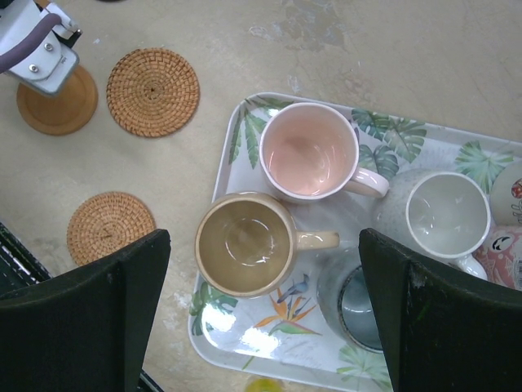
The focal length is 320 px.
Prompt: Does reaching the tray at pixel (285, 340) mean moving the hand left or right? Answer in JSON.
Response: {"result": "right"}

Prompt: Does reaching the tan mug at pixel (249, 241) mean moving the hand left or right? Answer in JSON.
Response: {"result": "left"}

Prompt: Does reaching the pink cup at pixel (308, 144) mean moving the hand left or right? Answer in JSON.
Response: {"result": "right"}

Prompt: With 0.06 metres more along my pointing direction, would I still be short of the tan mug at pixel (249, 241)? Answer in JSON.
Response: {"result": true}

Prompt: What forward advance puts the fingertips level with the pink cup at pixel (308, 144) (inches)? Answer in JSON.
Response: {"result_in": 7.6}

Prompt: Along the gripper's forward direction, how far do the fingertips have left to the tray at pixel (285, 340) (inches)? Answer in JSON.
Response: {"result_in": 0.8}

